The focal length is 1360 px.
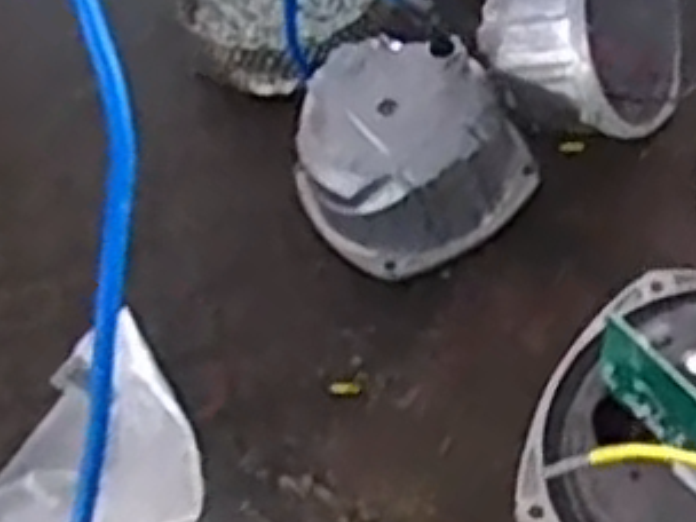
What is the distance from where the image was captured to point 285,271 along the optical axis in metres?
0.83

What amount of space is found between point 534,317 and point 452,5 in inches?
11.71

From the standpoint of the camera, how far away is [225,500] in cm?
72.6

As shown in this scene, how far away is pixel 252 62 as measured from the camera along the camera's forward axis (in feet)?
2.96

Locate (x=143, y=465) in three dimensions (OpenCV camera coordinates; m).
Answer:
(-0.084, 0.085, 0.586)

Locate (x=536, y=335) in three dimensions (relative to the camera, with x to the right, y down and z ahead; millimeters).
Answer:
(107, 42, 765)

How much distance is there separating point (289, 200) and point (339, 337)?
0.395 feet

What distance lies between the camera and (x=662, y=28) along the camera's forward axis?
0.87 metres

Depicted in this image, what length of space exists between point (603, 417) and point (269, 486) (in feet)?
1.03

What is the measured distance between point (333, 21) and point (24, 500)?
417mm

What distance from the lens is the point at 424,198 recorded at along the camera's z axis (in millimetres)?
756

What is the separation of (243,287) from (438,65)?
0.578 ft

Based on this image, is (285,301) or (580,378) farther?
(285,301)

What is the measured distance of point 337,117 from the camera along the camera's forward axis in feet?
2.59

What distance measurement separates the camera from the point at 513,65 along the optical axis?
0.79 metres

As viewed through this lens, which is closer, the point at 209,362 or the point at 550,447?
the point at 550,447

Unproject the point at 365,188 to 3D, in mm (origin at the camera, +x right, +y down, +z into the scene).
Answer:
(10, -41, 771)

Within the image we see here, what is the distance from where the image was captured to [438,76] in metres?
0.79

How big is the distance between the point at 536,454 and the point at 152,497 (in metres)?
0.19

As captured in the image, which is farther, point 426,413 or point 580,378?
point 426,413

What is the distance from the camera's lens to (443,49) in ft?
2.53
